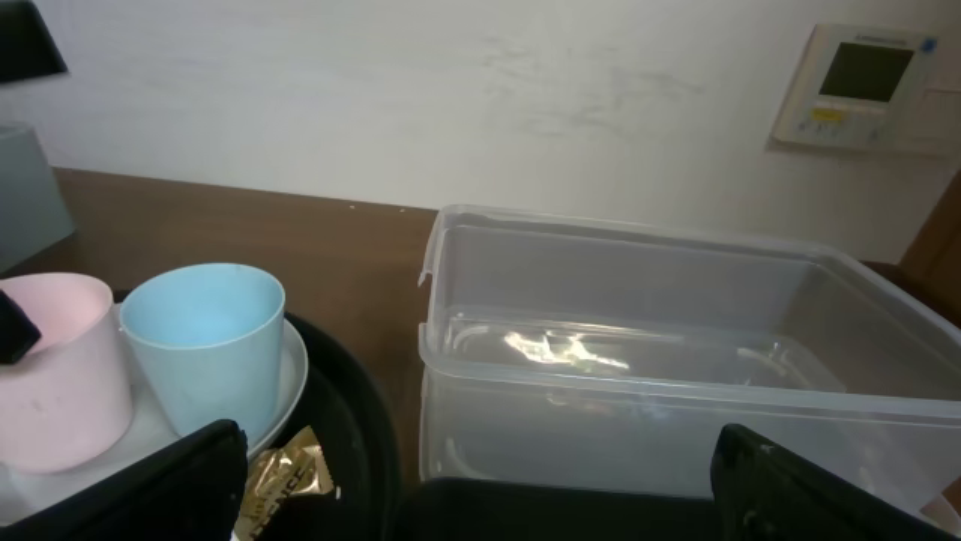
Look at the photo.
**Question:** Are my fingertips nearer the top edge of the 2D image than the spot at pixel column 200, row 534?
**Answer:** Yes.

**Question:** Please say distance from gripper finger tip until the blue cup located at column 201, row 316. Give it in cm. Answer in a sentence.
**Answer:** Measured from the fingertips, the blue cup located at column 201, row 316 is 25.5 cm away.

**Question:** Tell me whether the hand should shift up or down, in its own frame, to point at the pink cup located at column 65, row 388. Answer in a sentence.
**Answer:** To aim directly at the pink cup located at column 65, row 388, the end effector must shift, in its own frame, down.

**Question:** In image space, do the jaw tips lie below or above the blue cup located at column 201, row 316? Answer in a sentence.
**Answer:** The jaw tips appear below the blue cup located at column 201, row 316 in the photo.

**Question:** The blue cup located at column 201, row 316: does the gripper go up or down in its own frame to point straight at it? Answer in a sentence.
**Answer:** In the gripper's frame, the vertical direction toward the blue cup located at column 201, row 316 is down.

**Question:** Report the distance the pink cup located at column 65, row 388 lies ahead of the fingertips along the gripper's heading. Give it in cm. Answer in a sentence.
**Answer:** The remaining forward travel before the fingers are even with the pink cup located at column 65, row 388 is 11.1 cm.

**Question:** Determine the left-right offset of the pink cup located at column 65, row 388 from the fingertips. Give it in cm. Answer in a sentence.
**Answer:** The lateral offset of the pink cup located at column 65, row 388 from the gripper fingertips is 19.5 cm left.

